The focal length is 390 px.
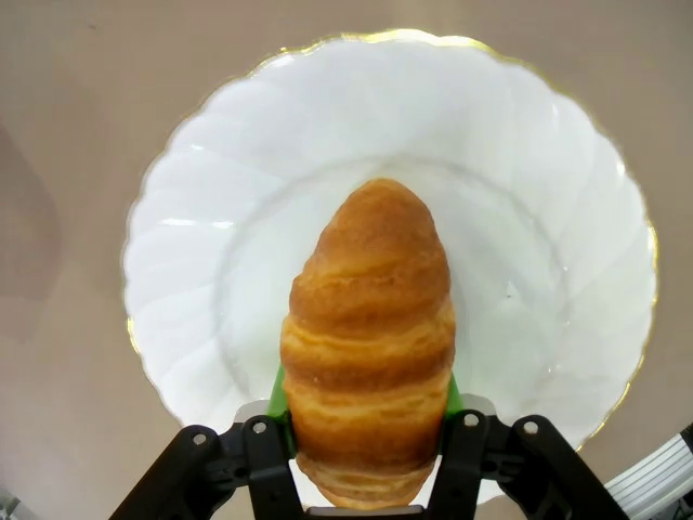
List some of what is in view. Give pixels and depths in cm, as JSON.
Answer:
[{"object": "golden-brown ridged croissant", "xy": [369, 325], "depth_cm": 10.3}, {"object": "round white plate", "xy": [207, 249], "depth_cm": 13.5}]

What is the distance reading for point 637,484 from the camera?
0.18 meters

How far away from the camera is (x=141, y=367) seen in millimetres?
175

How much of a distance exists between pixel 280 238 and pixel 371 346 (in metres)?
0.05

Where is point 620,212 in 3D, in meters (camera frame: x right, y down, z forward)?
(0.093, -0.019, 0.110)

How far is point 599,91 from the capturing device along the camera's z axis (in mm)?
106

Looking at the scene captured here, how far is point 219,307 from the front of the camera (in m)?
0.14

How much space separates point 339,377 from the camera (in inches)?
4.09

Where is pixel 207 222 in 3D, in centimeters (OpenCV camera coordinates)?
(-4.9, -1.6, 13.0)

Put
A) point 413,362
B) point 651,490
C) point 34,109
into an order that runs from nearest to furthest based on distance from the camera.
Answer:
point 413,362, point 34,109, point 651,490

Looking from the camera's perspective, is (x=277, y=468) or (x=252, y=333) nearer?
(x=277, y=468)

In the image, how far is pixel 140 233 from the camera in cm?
13.1

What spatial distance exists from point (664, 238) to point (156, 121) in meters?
0.21

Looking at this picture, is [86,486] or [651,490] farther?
[86,486]

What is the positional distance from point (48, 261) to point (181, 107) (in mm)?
112

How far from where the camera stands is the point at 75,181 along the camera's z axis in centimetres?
13.9

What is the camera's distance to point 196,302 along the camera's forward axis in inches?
5.68

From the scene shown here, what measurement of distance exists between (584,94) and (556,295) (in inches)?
2.87
